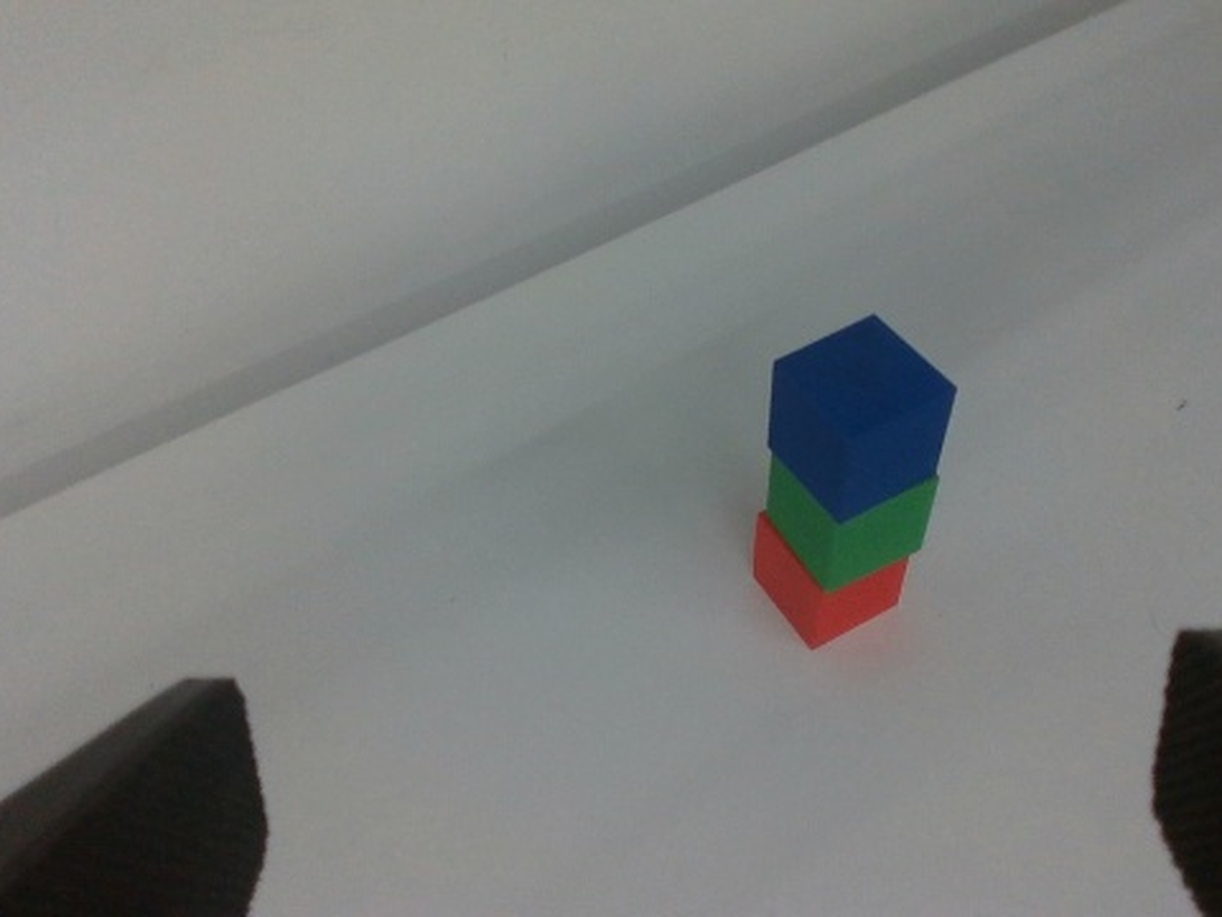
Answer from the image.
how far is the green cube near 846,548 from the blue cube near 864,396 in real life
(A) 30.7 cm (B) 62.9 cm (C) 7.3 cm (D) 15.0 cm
(C) 7.3 cm

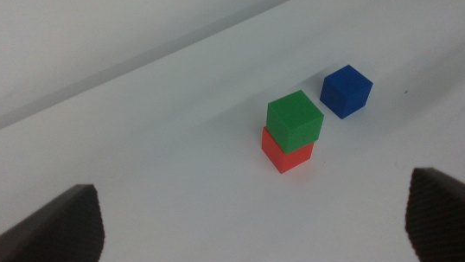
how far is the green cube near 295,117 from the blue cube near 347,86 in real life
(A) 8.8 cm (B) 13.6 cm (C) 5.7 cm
(B) 13.6 cm

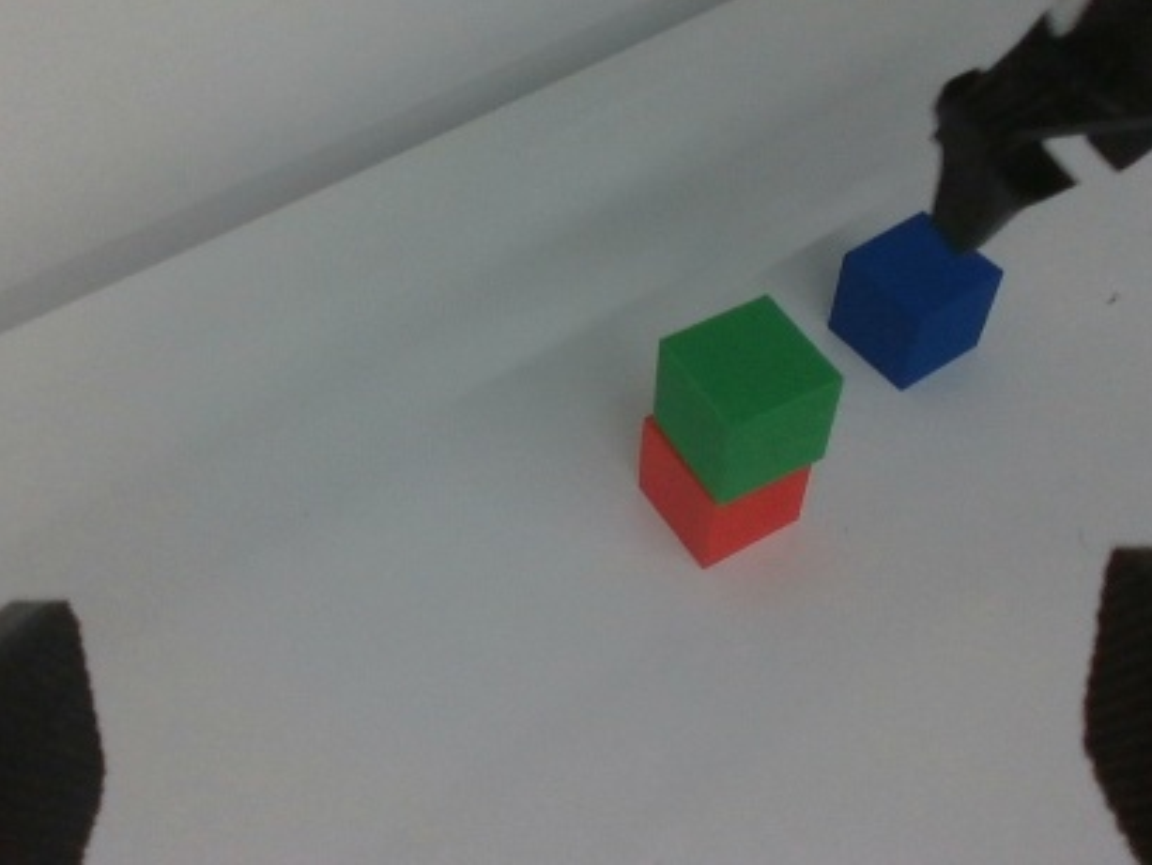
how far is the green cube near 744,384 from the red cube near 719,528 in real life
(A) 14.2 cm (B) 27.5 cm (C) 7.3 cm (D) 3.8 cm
(C) 7.3 cm

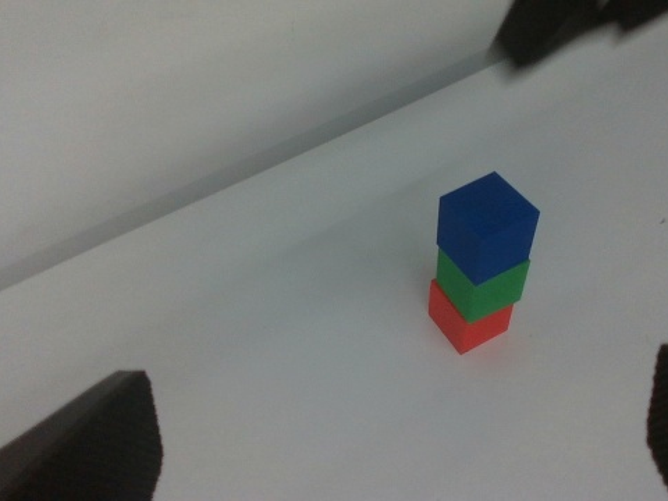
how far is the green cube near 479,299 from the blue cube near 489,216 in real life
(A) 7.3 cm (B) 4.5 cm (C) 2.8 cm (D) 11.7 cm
(A) 7.3 cm

